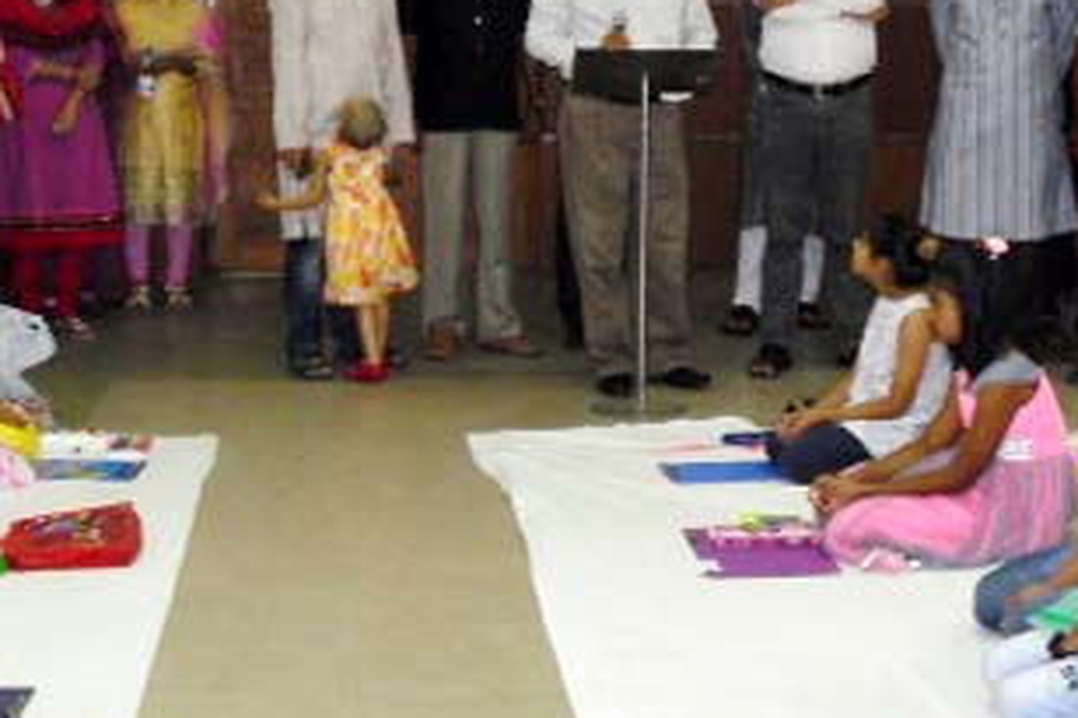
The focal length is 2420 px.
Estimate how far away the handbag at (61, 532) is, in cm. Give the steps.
Edges: (0, 551), (144, 532)
Real span ≈ 33.4 cm
Apparent span = √((144 - 0)² + (551 - 532)²) = 145 px
Distance = focal length × real span / apparent span = 2420 × 33.4 / 145 = 557.4 cm
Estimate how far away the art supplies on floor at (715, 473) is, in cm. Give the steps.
Edges: (662, 473), (777, 470)
Real span ≈ 31.4 cm
Apparent span = √((777 - 662)² + (473 - 470)²) = 115 px
Distance = focal length × real span / apparent span = 2420 × 31.4 / 115 = 660.8 cm
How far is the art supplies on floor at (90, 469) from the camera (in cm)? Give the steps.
Edges: (34, 469), (144, 469)
Real span ≈ 29.9 cm
Apparent span = 144 - 34 = 110 px
Distance = focal length × real span / apparent span = 2420 × 29.9 / 110 = 657.8 cm
